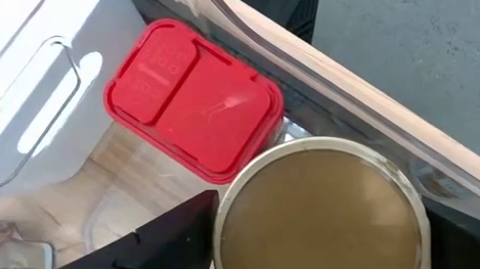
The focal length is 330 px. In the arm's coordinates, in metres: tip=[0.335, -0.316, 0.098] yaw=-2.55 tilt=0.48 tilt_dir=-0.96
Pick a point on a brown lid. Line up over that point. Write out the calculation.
Brown lid: at (321, 235)
Spot straight below the gripper: (315, 207)
Error right in the picture: about 0.000 m
Error up in the picture: about -0.006 m
Picture right, in the arm's axes = (cos(yaw), sin(yaw)) = (cos(-2.55), sin(-2.55)) = (-0.830, -0.558)
Picture up, in the arm's axes = (-sin(yaw), cos(yaw)) = (0.558, -0.830)
Move = error right * picture right + error up * picture up = 0.000 * (-0.830, -0.558) + (-0.006) * (0.558, -0.830) = (-0.003, 0.005) m
New position = tip + move = (0.335, -0.316) + (-0.003, 0.005) = (0.332, -0.311) m
Distance to move = sqrt((-0.003)^2 + 0.005^2) = 0.006 m
Lined up to begin with (within 0.02 m)? 0.006 < 0.02, so yes
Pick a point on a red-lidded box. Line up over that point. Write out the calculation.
Red-lidded box: at (193, 97)
Spot straight below the gripper: (315, 207)
Error right in the picture: about -0.046 m
Error up in the picture: about 0.042 m
Picture right, in the arm's axes = (cos(yaw), sin(yaw)) = (cos(-2.55), sin(-2.55)) = (-0.830, -0.558)
Picture up, in the arm's axes = (-sin(yaw), cos(yaw)) = (0.558, -0.830)
Move = error right * picture right + error up * picture up = -0.046 * (-0.830, -0.558) + 0.042 * (0.558, -0.830) = (0.062, -0.009) m
New position = tip + move = (0.335, -0.316) + (0.062, -0.009) = (0.397, -0.325) m
Distance to move = sqrt(0.062^2 + (-0.009)^2) = 0.063 m
Lined up to begin with (within 0.02 m)? 0.063 >= 0.02, so no
